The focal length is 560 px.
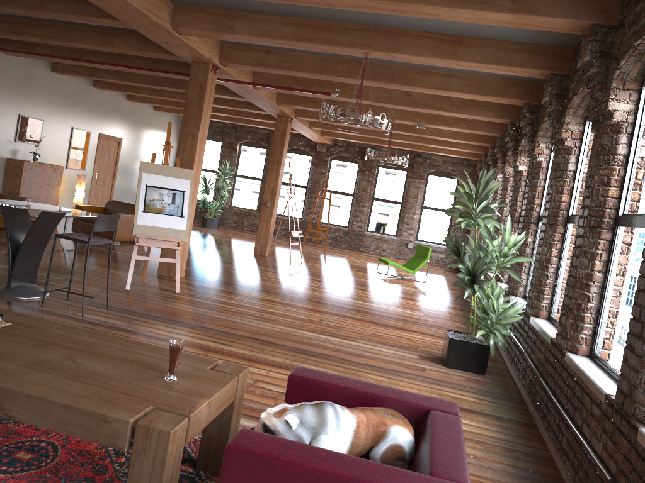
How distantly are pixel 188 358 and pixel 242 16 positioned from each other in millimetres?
4420

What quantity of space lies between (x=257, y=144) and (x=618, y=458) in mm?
15487

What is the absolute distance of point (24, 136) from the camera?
1119 cm

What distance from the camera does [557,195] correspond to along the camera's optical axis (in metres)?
5.52

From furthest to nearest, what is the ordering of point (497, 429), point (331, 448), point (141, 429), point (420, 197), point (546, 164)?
point (420, 197) > point (546, 164) > point (497, 429) > point (331, 448) > point (141, 429)

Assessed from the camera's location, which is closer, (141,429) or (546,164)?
(141,429)

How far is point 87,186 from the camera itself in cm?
1353

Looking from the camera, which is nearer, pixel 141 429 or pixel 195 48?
pixel 141 429

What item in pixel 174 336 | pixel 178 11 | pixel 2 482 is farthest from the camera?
pixel 178 11

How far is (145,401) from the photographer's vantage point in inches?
90.7

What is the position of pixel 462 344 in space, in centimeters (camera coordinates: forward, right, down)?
(567, 142, 131)

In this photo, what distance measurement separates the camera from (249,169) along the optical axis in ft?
57.7

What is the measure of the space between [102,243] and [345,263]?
8621mm

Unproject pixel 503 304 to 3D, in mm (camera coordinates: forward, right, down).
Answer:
(5910, 1918, 944)

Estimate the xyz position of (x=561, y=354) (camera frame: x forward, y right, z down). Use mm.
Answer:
(4203, 1801, 1046)

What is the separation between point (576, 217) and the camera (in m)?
5.12

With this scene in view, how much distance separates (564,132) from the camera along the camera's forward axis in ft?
17.9

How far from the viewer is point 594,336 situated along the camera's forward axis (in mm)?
4007

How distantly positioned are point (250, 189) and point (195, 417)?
15.4 meters

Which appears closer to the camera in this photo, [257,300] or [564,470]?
[564,470]

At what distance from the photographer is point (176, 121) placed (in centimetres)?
1739

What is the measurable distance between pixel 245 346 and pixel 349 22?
3524 millimetres

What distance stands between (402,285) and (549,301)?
19.3 feet
